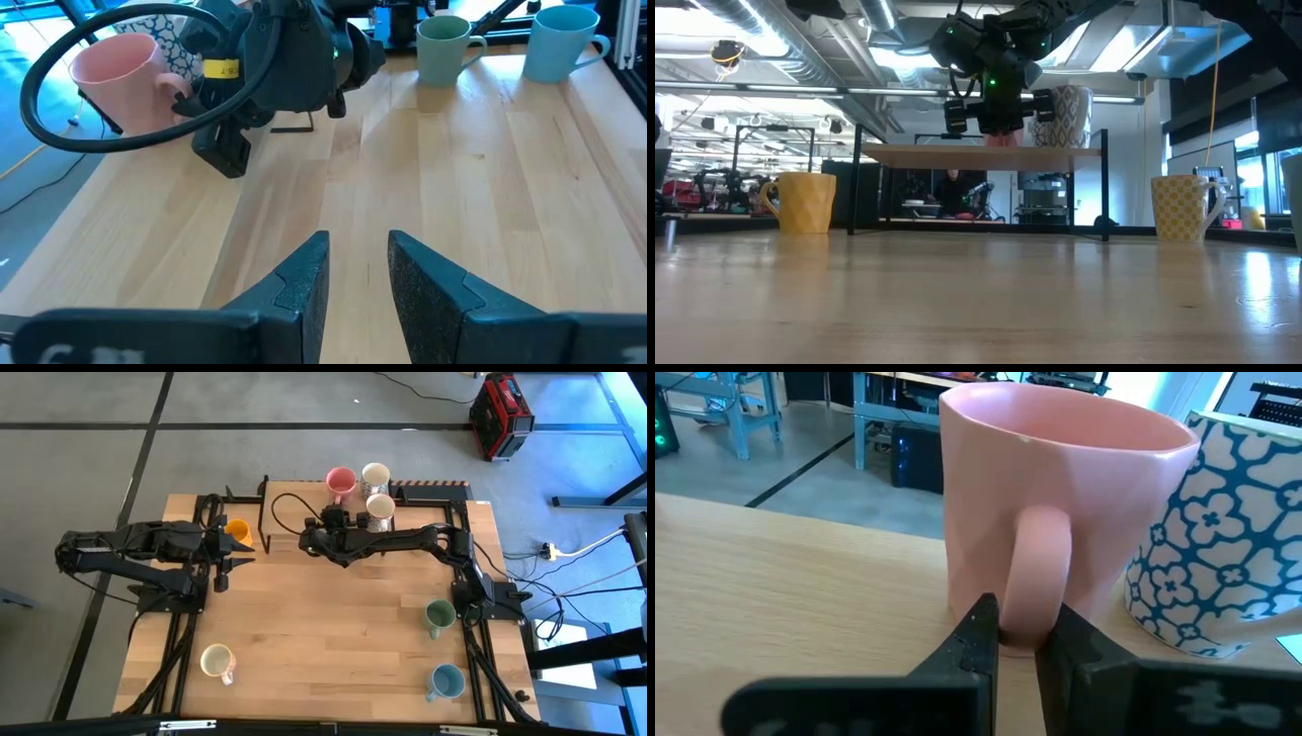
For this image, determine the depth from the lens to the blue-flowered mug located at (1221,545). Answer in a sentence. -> The depth of the blue-flowered mug located at (1221,545) is 134 mm.
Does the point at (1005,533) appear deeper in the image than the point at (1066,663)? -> Yes.
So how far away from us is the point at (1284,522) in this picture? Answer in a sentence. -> The distance between the camera and the point at (1284,522) comes out to 119 mm.
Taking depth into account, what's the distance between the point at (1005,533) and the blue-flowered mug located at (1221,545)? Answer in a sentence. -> From the point at (1005,533) to the blue-flowered mug located at (1221,545) it is 96 mm.
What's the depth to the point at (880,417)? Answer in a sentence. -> In this image, the depth of the point at (880,417) is roughly 2515 mm.
